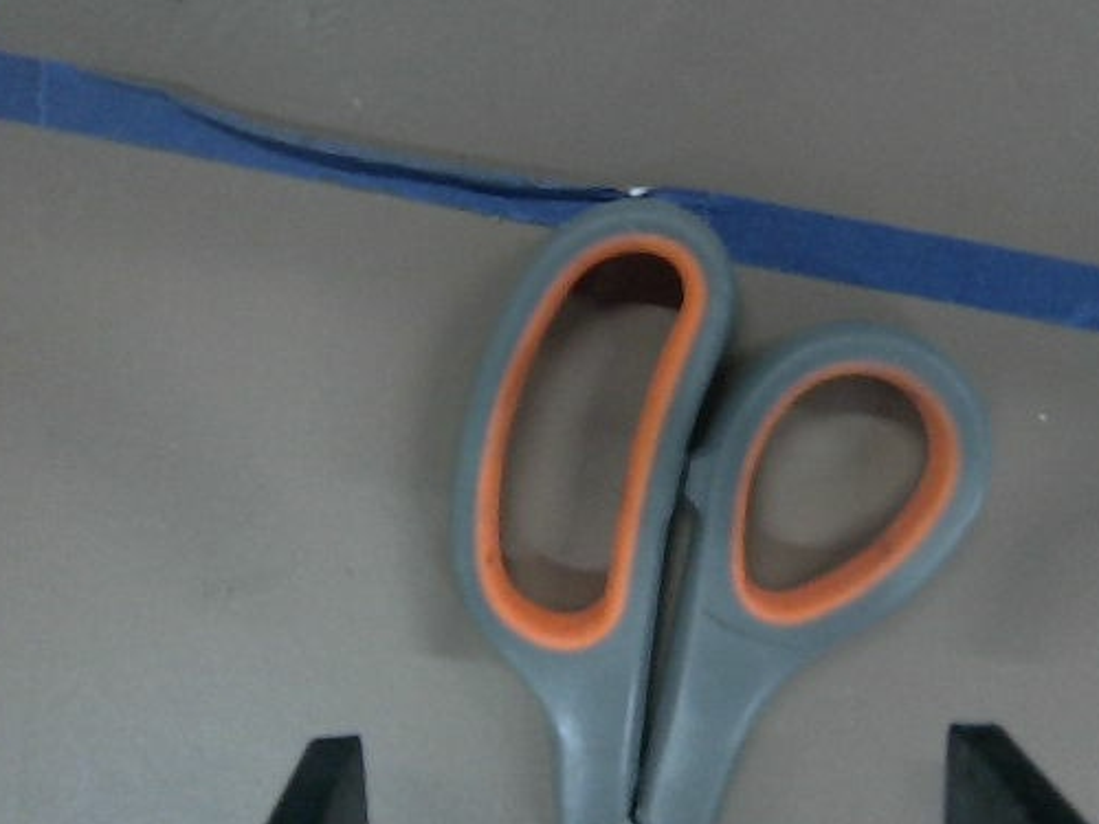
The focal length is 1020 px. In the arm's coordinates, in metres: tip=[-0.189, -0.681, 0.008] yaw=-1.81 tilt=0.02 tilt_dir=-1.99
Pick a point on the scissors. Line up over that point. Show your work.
Scissors: at (640, 794)
Spot straight below the gripper: (649, 755)
Offset right in the image ≈ -0.001 m
Offset up in the image ≈ -0.008 m
Image right, in the arm's axes = (cos(yaw), sin(yaw)) = (cos(-1.81), sin(-1.81)) = (-0.237, -0.972)
Image up, in the arm's axes = (-sin(yaw), cos(yaw)) = (0.972, -0.237)
Move = offset right · image right + offset up · image up = -0.001 · (-0.237, -0.972) + (-0.008) · (0.972, -0.237) = (-0.008, 0.003) m
Target = tip + move = (-0.189, -0.681) + (-0.008, 0.003) = (-0.197, -0.678) m
Distance to move = √((-0.008)² + 0.003²) = 0.009 m
Lined up before moving (within 0.02 m)? 0.009 < 0.02, so yes
